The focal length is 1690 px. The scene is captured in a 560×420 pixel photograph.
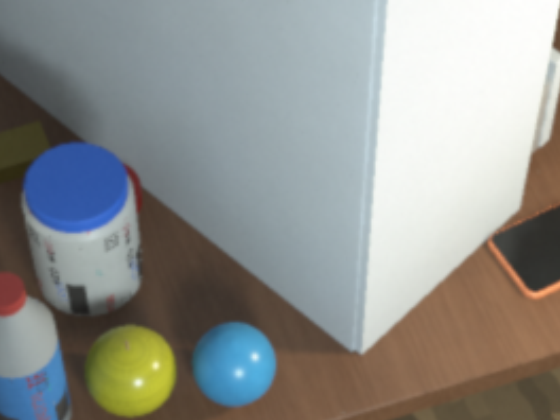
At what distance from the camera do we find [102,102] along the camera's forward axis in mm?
1448

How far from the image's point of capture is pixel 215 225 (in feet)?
4.710

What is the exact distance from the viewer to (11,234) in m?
1.465

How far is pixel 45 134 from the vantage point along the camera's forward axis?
1531mm

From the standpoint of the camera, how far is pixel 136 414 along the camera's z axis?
4.367ft

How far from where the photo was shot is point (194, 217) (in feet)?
4.779

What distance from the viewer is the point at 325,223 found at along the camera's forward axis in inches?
50.72

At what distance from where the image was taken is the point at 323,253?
4.335 feet

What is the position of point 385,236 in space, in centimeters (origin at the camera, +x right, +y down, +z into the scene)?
(8.0, 2.0, 127.9)

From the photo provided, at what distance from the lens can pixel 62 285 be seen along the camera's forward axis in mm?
1376

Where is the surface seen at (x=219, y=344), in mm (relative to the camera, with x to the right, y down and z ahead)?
(-47, 106, 1321)
